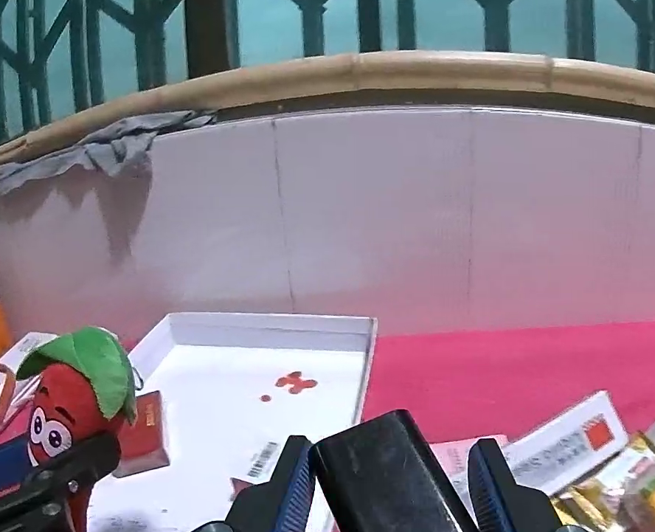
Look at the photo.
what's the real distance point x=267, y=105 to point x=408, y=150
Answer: Taking depth into account, point x=267, y=105 and point x=408, y=150 are 6.4 inches apart.
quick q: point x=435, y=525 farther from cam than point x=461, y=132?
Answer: nope
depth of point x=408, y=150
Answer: From the viewpoint of this photo, point x=408, y=150 is 17.5 inches away.
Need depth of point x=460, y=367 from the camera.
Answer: In camera coordinates, point x=460, y=367 has a depth of 17.5 inches.
